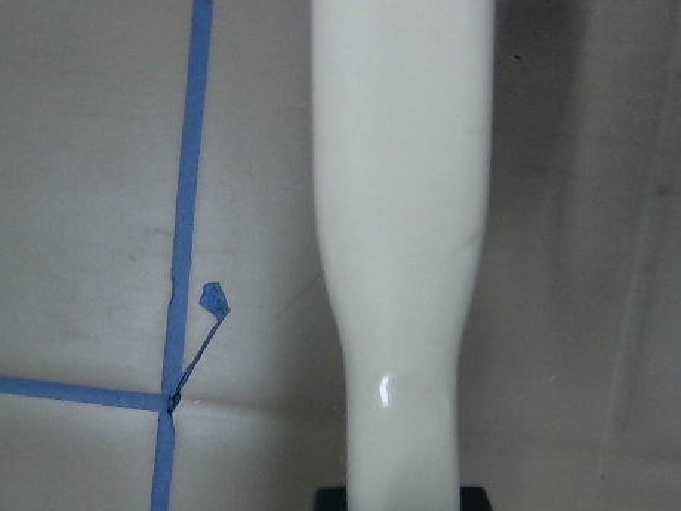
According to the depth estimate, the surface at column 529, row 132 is 14.0 inches from the camera.
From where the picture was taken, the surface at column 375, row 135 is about 5.6 inches away.
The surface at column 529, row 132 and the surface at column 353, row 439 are 10.0 inches apart.
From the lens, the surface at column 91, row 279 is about 14.6 inches away.
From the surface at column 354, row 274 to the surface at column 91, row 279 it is 10.4 inches.
